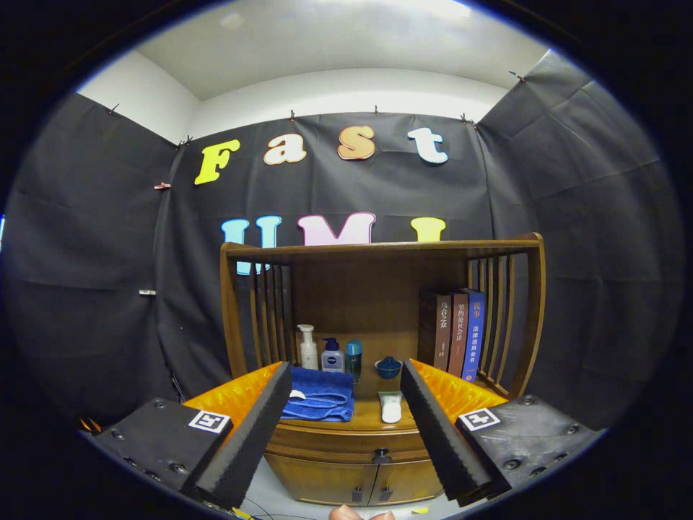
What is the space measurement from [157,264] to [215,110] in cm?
141.6

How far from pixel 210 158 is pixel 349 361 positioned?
1469mm

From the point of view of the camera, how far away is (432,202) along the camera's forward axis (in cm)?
105.8

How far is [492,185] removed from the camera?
1031mm

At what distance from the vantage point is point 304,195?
1.098m

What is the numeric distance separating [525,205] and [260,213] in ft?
4.309

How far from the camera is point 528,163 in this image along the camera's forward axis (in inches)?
30.93

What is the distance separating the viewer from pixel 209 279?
108.3cm

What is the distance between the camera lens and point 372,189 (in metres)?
1.077

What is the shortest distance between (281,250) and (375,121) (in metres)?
1.171

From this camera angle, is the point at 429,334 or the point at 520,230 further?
the point at 520,230

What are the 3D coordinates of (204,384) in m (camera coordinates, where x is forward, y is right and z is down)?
(1.062, -0.875, 0.866)

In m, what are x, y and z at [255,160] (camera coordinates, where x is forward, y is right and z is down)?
(1.139, -0.503, -0.637)

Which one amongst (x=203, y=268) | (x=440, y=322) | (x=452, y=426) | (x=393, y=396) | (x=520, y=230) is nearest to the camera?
(x=452, y=426)

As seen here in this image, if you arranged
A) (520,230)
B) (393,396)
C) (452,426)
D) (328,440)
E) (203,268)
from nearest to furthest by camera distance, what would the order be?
1. (452,426)
2. (328,440)
3. (393,396)
4. (520,230)
5. (203,268)

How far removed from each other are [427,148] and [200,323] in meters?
1.633

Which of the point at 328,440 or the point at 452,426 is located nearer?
the point at 452,426

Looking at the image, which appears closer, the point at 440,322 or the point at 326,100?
the point at 440,322

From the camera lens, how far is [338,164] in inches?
43.20

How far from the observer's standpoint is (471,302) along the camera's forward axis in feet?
1.621

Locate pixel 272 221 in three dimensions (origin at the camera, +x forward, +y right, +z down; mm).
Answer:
(1096, -358, -217)

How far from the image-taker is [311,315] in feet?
2.345

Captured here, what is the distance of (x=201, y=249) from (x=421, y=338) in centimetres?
115.4
